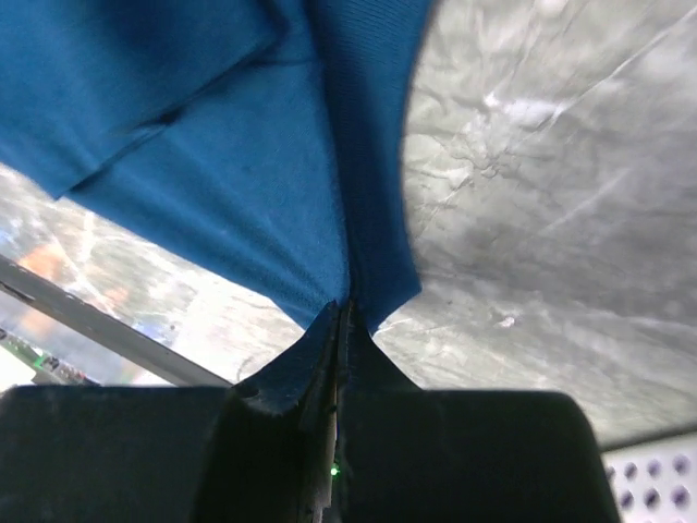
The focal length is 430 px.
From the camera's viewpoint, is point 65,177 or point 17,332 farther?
point 17,332

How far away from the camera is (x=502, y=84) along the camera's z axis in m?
0.093

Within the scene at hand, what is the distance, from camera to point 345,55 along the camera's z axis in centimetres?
10.2

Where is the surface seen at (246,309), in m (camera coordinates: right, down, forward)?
(-0.064, 0.029, 0.246)

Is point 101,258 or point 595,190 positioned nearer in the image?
point 595,190

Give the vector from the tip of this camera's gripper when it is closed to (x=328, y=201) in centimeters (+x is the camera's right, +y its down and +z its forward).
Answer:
(-0.4, -3.7, -1.0)

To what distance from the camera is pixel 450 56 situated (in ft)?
0.305

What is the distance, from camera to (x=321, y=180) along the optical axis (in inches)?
5.29

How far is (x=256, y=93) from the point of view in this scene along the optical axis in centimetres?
12.2

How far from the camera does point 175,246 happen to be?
20.5 centimetres

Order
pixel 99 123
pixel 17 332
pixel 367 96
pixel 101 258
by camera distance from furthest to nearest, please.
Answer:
pixel 17 332 > pixel 101 258 > pixel 99 123 > pixel 367 96

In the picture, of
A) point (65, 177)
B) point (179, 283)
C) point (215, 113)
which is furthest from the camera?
point (179, 283)

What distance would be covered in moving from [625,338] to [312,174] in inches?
4.44

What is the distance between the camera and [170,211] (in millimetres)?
190

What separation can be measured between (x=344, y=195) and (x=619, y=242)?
7.8cm

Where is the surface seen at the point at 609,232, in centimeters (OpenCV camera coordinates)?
(6.5, -0.7, 10.9)

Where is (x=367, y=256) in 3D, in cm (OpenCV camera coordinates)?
(0.4, -0.1, 15.1)

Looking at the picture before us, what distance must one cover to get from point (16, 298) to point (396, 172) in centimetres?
54.7

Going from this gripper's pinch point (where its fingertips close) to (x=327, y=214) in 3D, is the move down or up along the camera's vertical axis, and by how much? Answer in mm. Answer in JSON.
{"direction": "up", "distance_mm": 34}

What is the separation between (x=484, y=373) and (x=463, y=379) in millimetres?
15

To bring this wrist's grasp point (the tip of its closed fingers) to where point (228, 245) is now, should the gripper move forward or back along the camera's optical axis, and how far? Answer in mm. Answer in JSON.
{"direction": "forward", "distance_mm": 37}

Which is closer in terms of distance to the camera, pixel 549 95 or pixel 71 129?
pixel 549 95

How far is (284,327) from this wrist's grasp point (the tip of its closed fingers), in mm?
101

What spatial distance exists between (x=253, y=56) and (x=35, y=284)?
1.408 ft

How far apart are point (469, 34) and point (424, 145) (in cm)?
3.0

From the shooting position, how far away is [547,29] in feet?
0.268

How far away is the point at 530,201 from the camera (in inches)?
4.41
